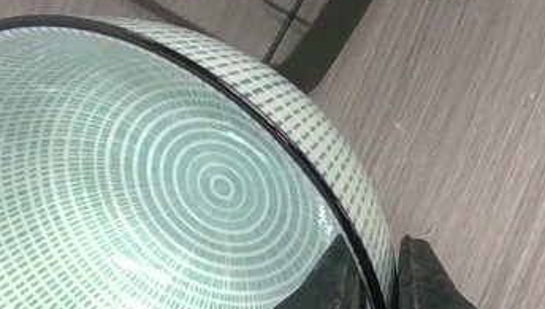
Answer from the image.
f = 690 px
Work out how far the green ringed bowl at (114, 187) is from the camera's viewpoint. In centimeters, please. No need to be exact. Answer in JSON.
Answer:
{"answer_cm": 18}
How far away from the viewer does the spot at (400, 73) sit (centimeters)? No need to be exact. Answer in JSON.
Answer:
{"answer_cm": 37}
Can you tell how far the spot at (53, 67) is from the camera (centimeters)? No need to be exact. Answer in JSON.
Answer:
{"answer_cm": 15}
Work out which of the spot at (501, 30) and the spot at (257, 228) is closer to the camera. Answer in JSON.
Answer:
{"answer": "spot at (257, 228)"}
